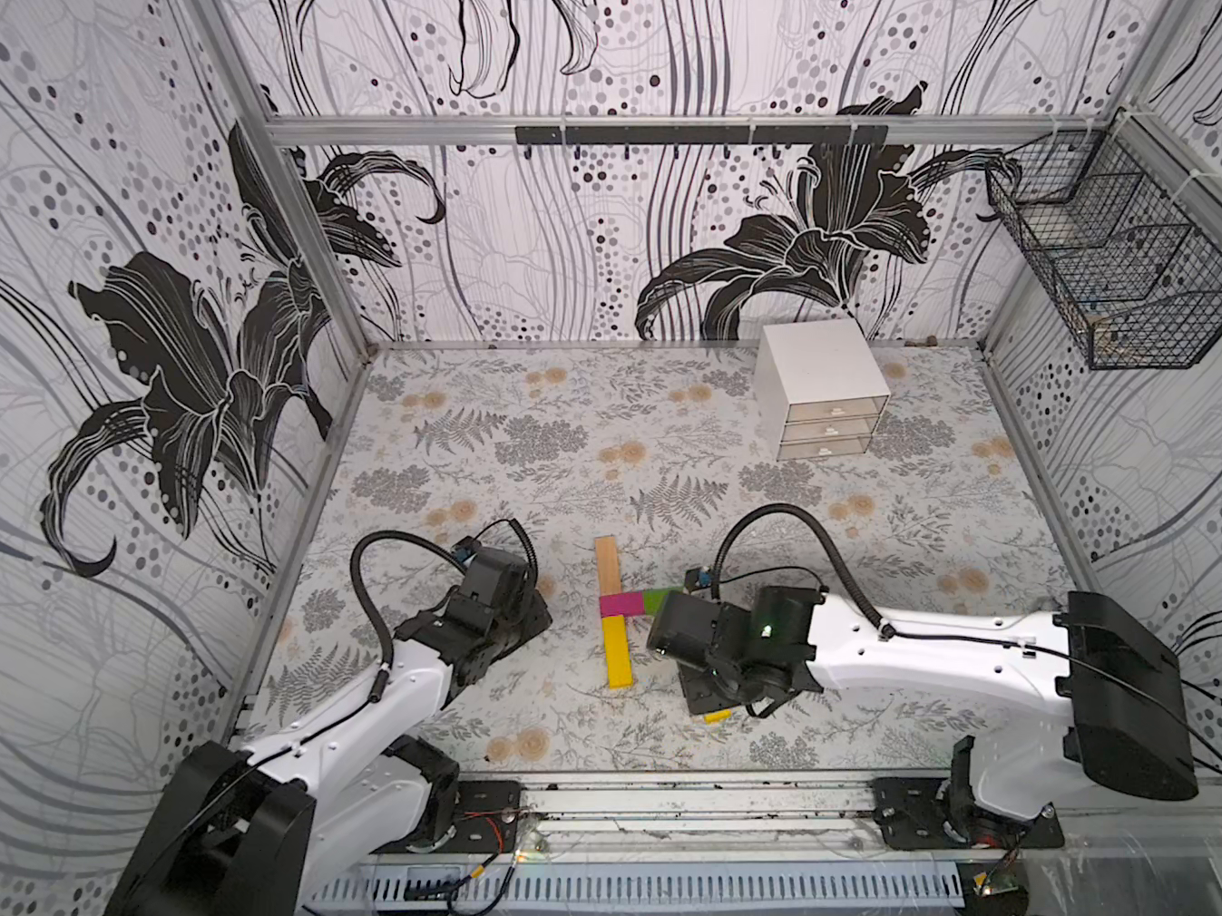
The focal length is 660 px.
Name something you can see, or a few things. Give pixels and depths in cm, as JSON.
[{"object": "wooden building block", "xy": [608, 554], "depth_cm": 95.6}, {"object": "white drawer cabinet", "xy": [822, 388], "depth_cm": 98.1}]
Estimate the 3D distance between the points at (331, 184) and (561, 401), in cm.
49.2
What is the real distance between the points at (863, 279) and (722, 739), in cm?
78.6
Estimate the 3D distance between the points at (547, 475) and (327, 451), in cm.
40.4
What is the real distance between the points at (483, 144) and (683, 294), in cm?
41.9
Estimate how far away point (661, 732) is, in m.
0.815
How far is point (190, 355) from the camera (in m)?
0.807
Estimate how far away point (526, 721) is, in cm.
82.5
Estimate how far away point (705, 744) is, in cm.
80.5
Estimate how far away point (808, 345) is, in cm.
103.6
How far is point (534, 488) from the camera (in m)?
1.046
